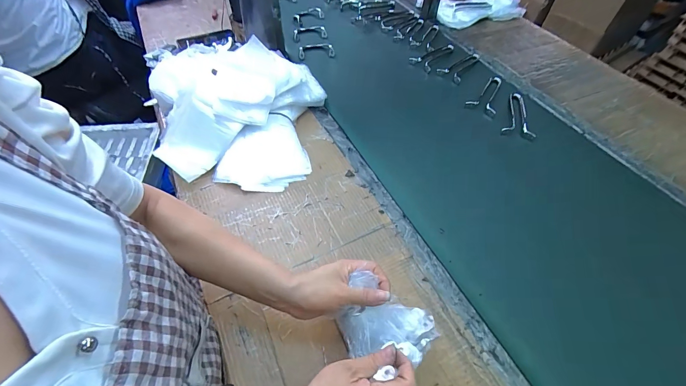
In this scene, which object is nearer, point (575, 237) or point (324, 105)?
point (575, 237)

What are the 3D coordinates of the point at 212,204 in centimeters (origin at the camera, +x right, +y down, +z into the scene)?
(-24.0, 2.0, 57.4)

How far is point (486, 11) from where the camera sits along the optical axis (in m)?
1.038

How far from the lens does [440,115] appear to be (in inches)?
31.65

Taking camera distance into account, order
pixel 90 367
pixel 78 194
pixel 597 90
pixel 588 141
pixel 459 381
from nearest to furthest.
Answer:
pixel 90 367
pixel 78 194
pixel 459 381
pixel 588 141
pixel 597 90

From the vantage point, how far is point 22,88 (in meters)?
0.220

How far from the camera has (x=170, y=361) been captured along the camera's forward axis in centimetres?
24.4

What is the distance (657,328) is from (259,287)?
0.668 meters

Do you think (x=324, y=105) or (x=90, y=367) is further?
(x=324, y=105)

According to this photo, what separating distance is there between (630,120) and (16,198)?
1.059 m

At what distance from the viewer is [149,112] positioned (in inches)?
45.81

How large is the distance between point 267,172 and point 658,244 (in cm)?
74.7

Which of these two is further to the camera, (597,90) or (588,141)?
(597,90)

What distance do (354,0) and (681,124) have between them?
1.015 m

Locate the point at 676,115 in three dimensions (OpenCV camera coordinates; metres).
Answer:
(0.820, -0.190, 0.763)

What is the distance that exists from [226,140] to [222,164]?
47 mm

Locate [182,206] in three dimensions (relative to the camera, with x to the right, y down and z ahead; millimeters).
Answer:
(-205, 17, 398)

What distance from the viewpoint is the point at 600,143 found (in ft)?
2.274

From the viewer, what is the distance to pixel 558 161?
0.668m

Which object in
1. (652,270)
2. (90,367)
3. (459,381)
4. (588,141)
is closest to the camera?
(90,367)

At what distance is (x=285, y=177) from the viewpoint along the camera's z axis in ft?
1.982

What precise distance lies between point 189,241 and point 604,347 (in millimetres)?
703

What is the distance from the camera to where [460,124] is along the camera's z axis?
0.753m
